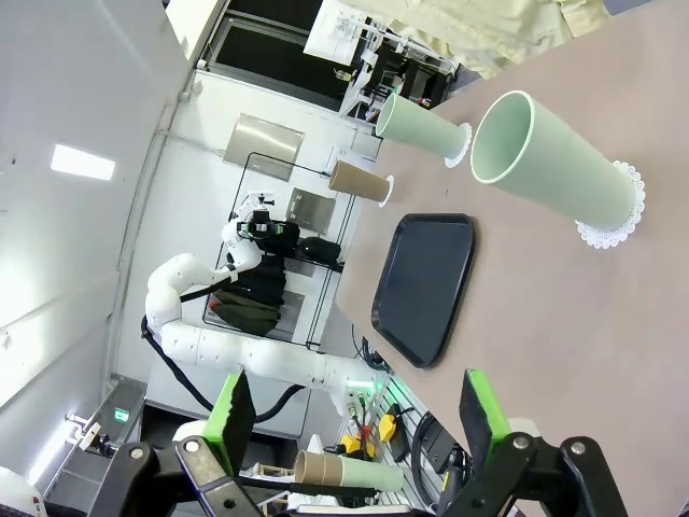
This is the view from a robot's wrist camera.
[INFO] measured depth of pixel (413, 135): 67.1 cm
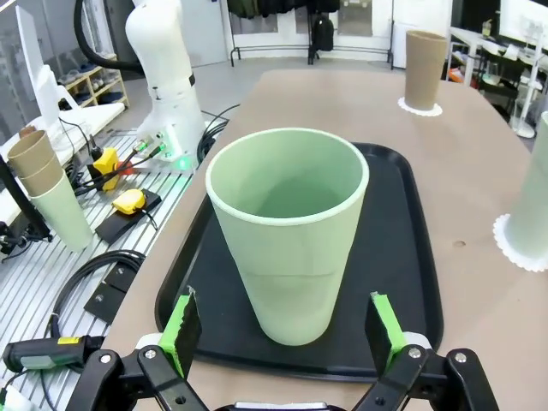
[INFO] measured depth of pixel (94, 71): 236.0 cm
